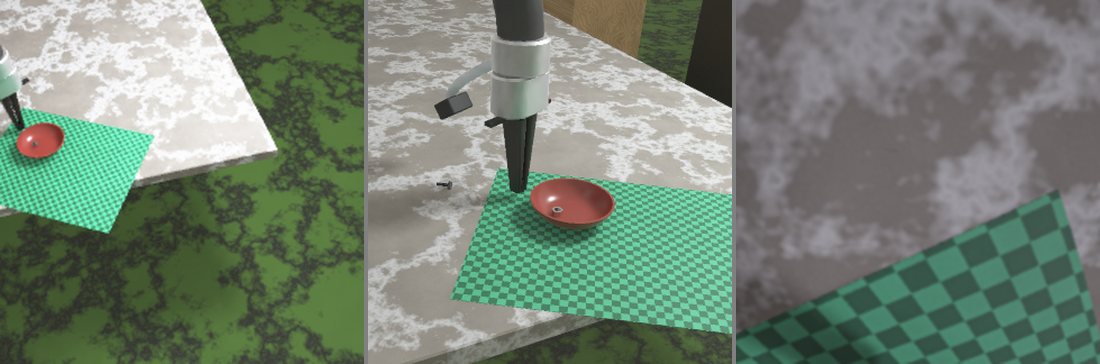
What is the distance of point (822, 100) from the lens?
0.281 ft

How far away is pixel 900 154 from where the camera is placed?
0.303 feet

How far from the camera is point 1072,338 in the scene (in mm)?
123

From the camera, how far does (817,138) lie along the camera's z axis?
0.089 metres

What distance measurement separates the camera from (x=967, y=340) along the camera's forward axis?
12.0 centimetres

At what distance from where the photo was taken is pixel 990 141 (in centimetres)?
9.2
